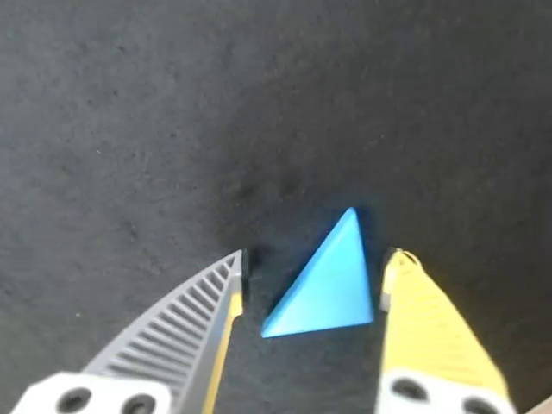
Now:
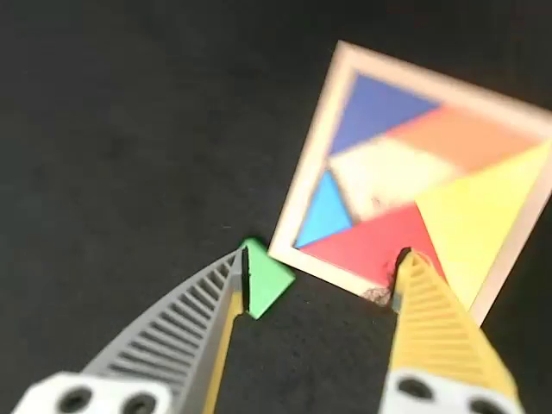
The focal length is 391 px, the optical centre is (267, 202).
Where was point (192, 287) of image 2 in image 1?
on the gripper
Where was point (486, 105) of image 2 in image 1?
out of view
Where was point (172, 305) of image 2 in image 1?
on the gripper
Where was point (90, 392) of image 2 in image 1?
on the gripper
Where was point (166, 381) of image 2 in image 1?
on the gripper
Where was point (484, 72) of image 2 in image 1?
out of view
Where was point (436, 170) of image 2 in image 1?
out of view
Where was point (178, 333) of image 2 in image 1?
on the gripper
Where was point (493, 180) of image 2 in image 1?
out of view
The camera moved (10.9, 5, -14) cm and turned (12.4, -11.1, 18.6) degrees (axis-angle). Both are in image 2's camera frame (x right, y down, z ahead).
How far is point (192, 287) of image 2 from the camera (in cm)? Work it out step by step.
Match in image 1: it moves with the camera, so can't triangulate
Depth by eye ~ 10.9 cm
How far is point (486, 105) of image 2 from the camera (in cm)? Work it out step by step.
Match in image 1: out of view, so can't triangulate
Depth by eye ~ 19.2 cm
